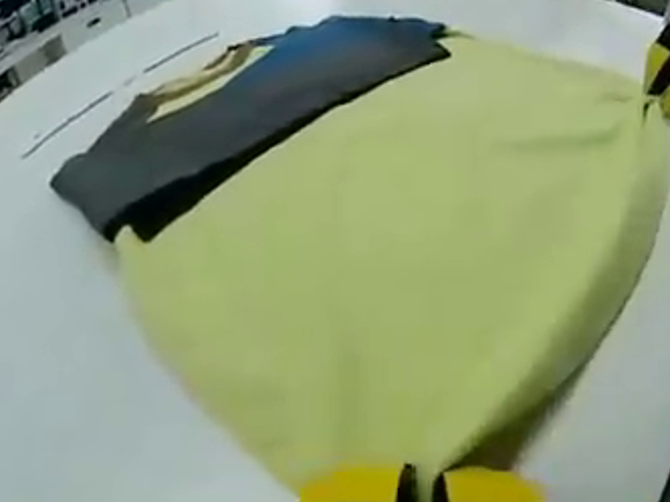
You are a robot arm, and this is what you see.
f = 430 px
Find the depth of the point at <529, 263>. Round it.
Close to 16 centimetres.
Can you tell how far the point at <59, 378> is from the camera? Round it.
That's 16 centimetres.
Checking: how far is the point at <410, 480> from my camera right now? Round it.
Approximately 10 centimetres.
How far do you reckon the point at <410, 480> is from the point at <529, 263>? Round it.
I'd say 10 centimetres.
